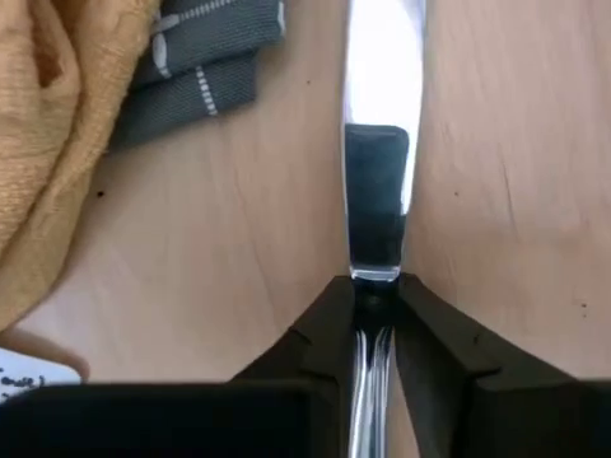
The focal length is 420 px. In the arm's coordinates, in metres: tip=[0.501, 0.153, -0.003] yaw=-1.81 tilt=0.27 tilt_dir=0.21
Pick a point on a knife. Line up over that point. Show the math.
Knife: at (374, 191)
Where the gripper would land: (375, 299)
Gap right in the picture ≈ 0.000 m
Gap up in the picture ≈ 0.029 m
Picture right, in the arm's axes = (cos(yaw), sin(yaw)) = (cos(-1.81), sin(-1.81)) = (-0.237, -0.972)
Picture up, in the arm's axes = (-sin(yaw), cos(yaw)) = (0.972, -0.237)
Move = gap right × picture right + gap up × picture up = 0.000 × (-0.237, -0.972) + 0.029 × (0.972, -0.237) = (0.028, -0.007) m
Goal = tip + move = (0.501, 0.153) + (0.028, -0.007) = (0.529, 0.146) m
Length of the move = √(0.028² + (-0.007)²) = 0.029 m
Lined up already (within 0.02 m)? 0.029 ≥ 0.02, so no
